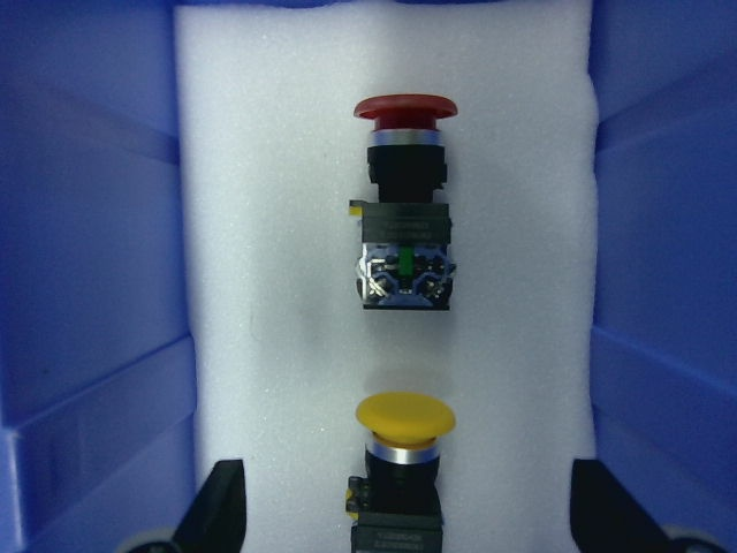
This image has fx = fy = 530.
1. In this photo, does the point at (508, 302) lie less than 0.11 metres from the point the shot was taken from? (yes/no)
No
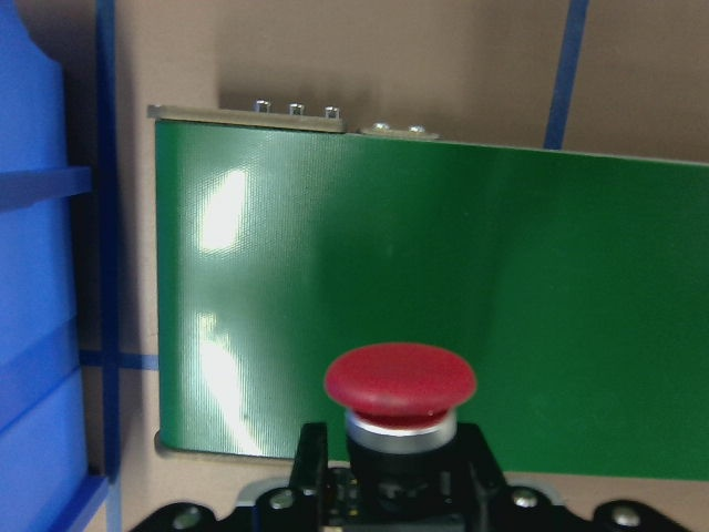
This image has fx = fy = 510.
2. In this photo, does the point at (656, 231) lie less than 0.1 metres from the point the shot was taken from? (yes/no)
No
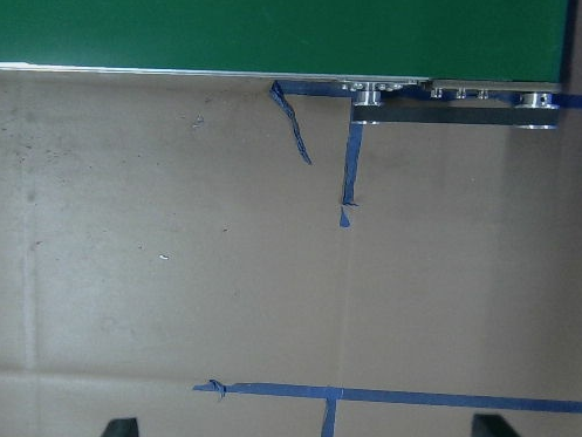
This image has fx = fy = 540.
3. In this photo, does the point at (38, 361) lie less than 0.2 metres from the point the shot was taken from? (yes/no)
No
